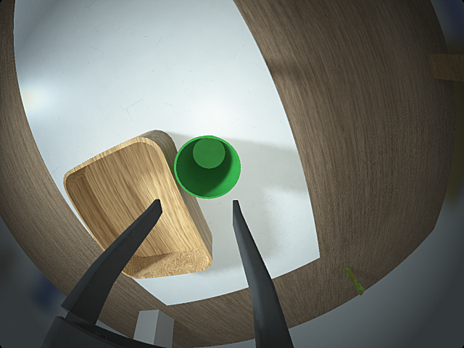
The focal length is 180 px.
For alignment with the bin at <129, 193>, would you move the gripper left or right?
For the bin, it's left.
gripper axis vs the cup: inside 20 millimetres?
No
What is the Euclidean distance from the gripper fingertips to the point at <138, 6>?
It's 377 millimetres.
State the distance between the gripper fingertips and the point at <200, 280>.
Distance is 418 millimetres.
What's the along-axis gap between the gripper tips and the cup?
179 millimetres along the approach axis.
